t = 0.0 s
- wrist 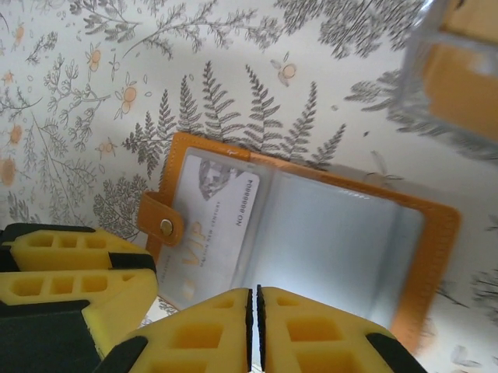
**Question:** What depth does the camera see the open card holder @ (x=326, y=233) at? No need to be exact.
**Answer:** Maybe 137 mm.

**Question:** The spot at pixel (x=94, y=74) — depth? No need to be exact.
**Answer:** Maybe 246 mm.

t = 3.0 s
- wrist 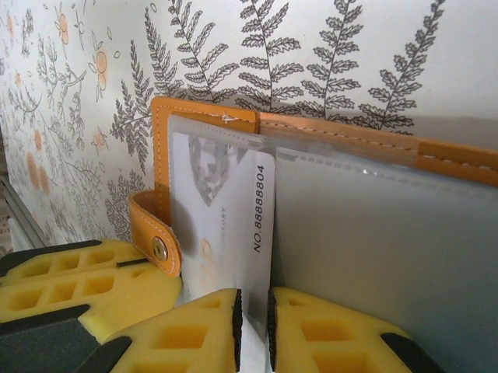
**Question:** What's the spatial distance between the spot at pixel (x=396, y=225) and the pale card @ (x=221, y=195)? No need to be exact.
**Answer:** Roughly 51 mm.

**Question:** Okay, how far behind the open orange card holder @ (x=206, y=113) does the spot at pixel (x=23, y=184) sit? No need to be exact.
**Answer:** Estimated 267 mm.

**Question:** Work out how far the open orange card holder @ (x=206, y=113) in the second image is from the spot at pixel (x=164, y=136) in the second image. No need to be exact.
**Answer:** Around 27 mm.

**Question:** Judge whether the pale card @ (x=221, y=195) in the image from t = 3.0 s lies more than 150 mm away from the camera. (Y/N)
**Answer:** N

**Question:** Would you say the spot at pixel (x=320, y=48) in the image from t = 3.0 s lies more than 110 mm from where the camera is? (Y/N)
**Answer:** N

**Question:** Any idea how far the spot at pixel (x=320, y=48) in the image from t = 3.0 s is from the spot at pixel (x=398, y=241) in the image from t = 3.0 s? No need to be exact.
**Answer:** Just about 50 mm.

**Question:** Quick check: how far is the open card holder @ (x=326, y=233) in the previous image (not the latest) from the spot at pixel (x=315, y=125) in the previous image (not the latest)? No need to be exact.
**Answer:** Around 55 mm.

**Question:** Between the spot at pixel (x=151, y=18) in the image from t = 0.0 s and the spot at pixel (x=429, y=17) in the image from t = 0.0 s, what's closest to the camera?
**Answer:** the spot at pixel (x=429, y=17) in the image from t = 0.0 s

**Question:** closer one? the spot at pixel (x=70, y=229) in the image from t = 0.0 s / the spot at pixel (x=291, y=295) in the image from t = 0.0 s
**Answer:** The spot at pixel (x=291, y=295) in the image from t = 0.0 s, it seems.

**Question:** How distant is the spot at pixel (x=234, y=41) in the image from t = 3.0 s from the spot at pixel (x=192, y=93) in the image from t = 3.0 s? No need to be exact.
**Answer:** Just about 27 mm.

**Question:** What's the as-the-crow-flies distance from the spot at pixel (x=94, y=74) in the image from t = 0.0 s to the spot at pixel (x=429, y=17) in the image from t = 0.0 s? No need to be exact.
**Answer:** Somewhere around 236 mm.

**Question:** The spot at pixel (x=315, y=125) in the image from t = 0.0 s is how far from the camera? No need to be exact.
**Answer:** 155 mm from the camera.

